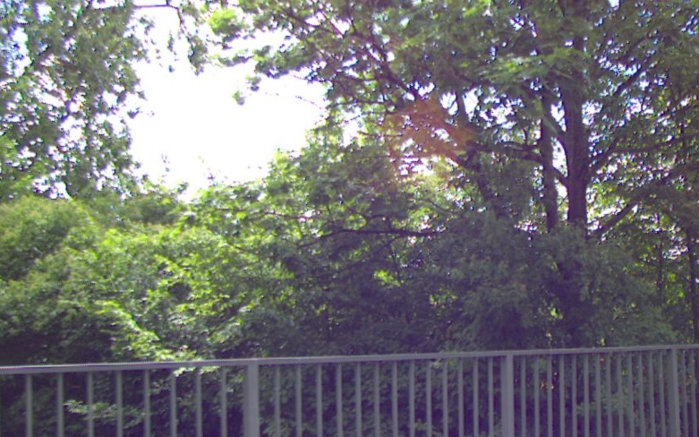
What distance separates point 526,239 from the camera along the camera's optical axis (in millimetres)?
7651

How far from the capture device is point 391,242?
37.5ft

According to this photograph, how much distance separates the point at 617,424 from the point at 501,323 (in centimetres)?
175

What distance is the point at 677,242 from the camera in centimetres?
1095

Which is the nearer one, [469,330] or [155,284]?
[469,330]

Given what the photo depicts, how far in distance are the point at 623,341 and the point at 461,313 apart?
6.39 ft

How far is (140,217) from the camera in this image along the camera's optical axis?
14625mm

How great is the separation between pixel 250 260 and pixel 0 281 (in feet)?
13.0

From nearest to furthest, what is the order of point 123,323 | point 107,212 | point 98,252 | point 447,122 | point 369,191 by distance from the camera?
point 447,122 < point 369,191 < point 123,323 < point 98,252 < point 107,212

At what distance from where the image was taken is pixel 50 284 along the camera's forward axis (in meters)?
12.0

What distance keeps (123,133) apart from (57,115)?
142 cm

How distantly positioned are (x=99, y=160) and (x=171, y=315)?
942 cm

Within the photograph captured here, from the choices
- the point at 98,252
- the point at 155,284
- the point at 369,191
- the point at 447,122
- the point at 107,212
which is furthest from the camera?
the point at 107,212

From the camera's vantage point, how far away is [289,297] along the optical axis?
10195 mm

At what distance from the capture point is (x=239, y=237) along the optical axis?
1116cm

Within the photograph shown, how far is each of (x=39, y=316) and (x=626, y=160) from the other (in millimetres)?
7624

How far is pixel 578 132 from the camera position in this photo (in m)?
9.20

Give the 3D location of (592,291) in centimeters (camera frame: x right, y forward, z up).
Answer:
(235, 846, -68)

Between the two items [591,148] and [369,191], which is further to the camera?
[591,148]

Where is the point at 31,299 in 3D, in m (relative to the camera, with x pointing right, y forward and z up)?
(-4.16, 11.88, -1.04)

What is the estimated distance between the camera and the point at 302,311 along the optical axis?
9857 mm

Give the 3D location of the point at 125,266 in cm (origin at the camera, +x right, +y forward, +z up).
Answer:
(-274, 1107, -58)
